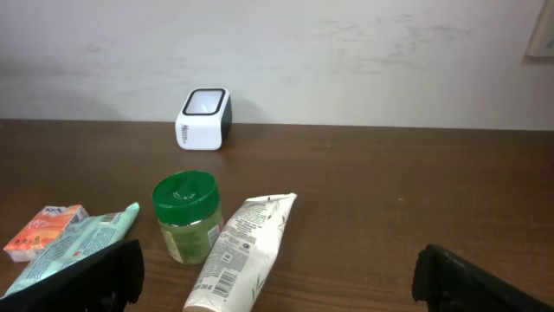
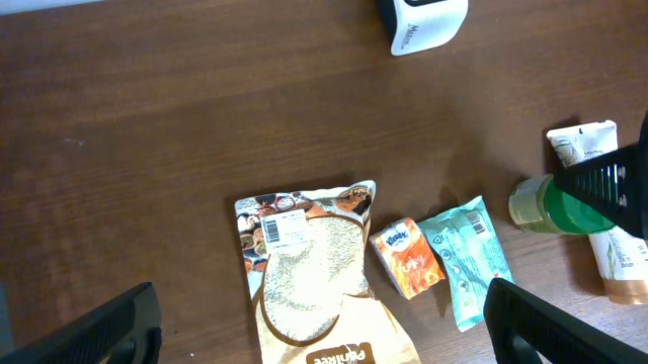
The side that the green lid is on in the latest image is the right.
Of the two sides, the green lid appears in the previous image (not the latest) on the left.
